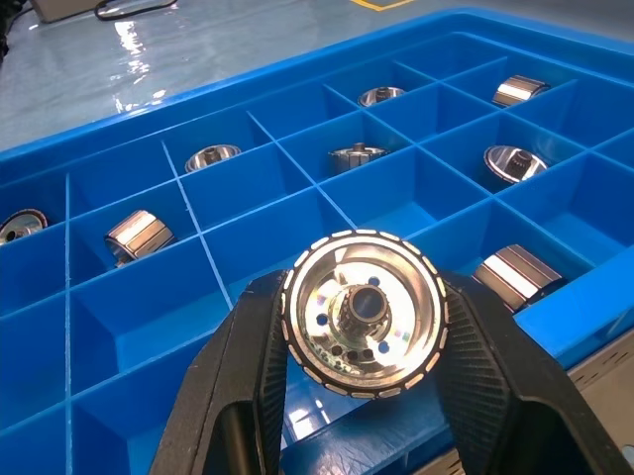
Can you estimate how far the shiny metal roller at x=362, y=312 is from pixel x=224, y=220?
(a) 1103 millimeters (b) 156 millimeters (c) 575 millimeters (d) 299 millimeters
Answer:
(b) 156 millimeters
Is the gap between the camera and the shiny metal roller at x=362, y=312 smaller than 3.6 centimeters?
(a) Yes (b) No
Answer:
(b) No
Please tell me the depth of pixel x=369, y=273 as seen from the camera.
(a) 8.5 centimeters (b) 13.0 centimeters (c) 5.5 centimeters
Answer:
(a) 8.5 centimeters
